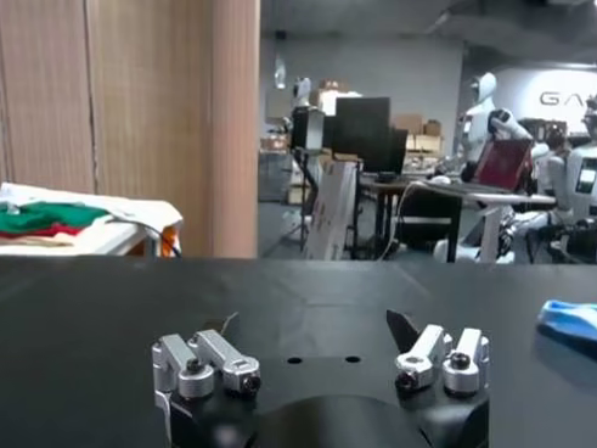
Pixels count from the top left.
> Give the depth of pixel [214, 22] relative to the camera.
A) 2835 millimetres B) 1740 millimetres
B) 1740 millimetres
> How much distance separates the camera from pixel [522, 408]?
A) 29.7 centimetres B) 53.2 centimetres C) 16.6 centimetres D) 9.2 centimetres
A) 29.7 centimetres
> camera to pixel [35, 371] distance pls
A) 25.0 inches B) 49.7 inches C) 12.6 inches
C) 12.6 inches
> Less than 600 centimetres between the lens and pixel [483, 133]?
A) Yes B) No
A) Yes
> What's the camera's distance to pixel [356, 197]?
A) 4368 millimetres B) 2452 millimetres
B) 2452 millimetres
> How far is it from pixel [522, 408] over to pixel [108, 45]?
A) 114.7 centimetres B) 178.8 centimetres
B) 178.8 centimetres
